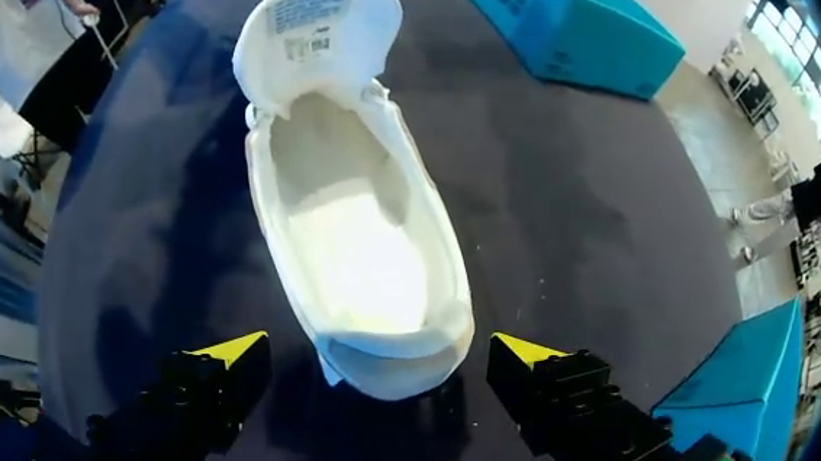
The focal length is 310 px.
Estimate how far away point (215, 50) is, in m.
0.327
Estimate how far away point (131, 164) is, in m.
0.245
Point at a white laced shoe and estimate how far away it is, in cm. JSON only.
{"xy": [354, 235], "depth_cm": 21.3}
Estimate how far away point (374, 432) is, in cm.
17.2
